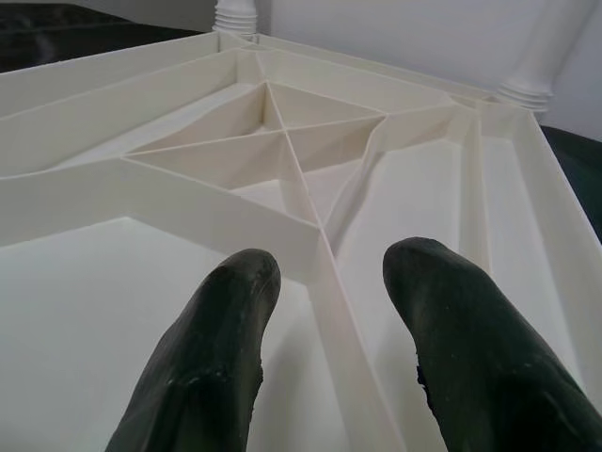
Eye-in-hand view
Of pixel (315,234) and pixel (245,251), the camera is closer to pixel (245,251).
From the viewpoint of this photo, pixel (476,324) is 6.3 centimeters away.
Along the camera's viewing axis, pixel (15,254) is 14.9 centimeters out.
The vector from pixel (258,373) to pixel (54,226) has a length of 13.0 centimeters.
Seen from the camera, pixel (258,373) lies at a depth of 7.7 centimeters.
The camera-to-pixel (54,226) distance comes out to 16.0 centimeters.
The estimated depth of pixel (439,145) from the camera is 30.5 centimeters.
